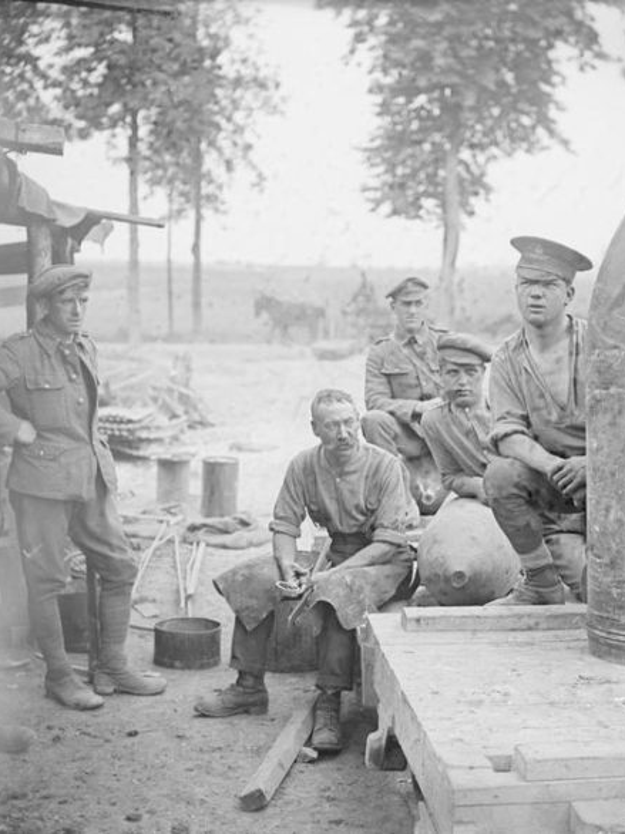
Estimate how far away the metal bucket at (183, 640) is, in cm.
634.8
